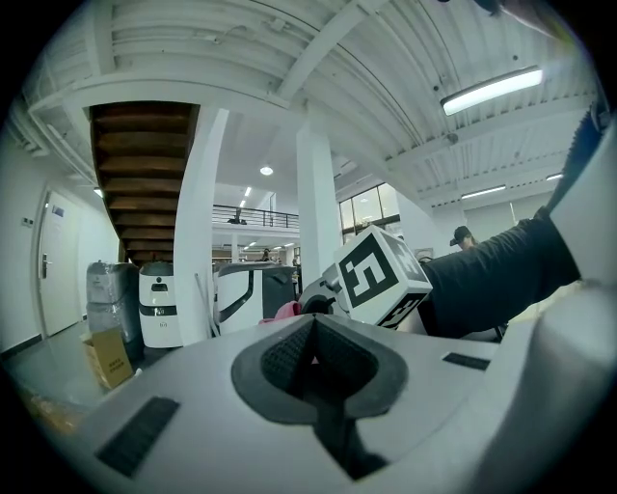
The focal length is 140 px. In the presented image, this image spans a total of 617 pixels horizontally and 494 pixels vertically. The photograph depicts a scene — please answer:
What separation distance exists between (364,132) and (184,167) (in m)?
2.245

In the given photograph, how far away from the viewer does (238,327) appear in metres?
1.034

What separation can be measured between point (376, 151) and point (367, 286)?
2.480 meters

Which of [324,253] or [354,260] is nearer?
[354,260]

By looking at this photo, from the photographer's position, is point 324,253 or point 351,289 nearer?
point 351,289

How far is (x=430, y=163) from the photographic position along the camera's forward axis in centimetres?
205.6

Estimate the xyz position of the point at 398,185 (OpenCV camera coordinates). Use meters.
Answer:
(1.726, -1.115, 2.516)

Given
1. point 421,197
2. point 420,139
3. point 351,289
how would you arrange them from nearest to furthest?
point 351,289
point 420,139
point 421,197

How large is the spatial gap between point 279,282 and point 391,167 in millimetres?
2434

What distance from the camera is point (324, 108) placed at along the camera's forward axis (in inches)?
49.21

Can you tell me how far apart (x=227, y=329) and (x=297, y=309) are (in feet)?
3.982

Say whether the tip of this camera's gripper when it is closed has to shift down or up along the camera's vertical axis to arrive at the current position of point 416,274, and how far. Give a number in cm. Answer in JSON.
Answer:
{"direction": "up", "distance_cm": 2.6}

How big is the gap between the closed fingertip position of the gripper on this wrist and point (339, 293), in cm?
6.5

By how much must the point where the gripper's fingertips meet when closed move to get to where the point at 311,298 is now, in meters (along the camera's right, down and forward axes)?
(-0.006, 0.025, 0.087)

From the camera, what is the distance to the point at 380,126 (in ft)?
4.825

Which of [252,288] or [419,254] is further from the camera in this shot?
[419,254]

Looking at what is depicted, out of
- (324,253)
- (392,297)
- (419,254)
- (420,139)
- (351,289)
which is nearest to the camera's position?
(392,297)

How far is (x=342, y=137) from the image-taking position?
1.437m

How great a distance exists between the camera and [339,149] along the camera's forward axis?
1.602 m

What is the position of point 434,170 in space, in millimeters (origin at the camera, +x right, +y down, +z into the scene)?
(2490, -1457, 2243)

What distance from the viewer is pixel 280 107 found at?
39.59 inches

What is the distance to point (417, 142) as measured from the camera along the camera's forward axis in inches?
63.48

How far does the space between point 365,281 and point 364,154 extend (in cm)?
210.6

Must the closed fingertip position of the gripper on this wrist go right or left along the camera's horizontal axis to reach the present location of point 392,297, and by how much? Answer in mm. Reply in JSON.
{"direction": "right", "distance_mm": 52}

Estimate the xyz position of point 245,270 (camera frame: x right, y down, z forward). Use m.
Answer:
(-0.546, 0.236, 1.151)

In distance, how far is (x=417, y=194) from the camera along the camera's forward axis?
3.217m

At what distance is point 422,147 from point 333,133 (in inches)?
57.48
